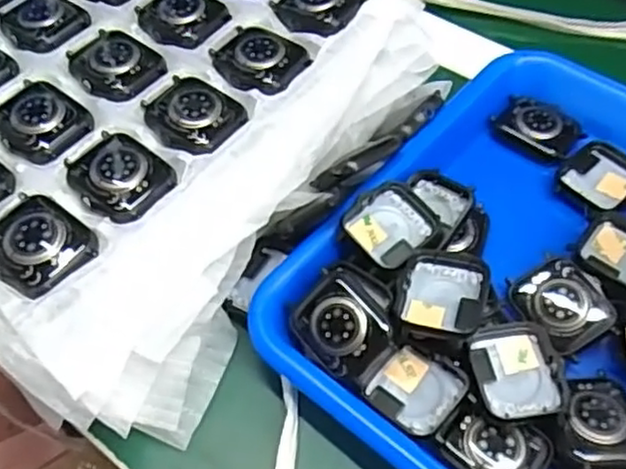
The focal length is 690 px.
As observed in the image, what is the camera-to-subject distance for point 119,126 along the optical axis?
324 millimetres

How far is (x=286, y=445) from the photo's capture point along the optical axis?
0.30 metres

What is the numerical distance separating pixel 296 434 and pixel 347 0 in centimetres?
22.0

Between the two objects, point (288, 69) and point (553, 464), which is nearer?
point (553, 464)

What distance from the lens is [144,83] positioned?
0.34 m

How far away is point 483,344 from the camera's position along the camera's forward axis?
31.4 centimetres

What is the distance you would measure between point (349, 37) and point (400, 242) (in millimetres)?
110

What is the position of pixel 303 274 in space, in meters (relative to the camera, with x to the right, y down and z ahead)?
(-0.004, 0.019, 0.328)

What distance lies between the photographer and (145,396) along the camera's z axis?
11.52 inches

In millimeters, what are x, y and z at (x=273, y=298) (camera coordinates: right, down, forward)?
(-18, 29, 319)

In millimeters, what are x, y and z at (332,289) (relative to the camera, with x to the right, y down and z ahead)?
(9, 25, 315)

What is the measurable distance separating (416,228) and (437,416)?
9.2cm

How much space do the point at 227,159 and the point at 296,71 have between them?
2.49 inches

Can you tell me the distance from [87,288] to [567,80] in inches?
11.23

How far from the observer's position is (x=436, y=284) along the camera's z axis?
1.052 feet

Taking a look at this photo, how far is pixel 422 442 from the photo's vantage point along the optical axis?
29.4cm

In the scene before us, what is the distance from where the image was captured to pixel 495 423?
0.29 metres

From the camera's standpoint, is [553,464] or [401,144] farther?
[401,144]

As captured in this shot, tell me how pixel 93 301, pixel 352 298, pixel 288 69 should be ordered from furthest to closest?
pixel 288 69, pixel 352 298, pixel 93 301

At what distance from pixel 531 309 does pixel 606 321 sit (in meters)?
0.03

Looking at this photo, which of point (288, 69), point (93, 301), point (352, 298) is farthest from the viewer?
point (288, 69)

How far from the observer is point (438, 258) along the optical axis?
324mm

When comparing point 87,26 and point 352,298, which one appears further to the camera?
point 87,26
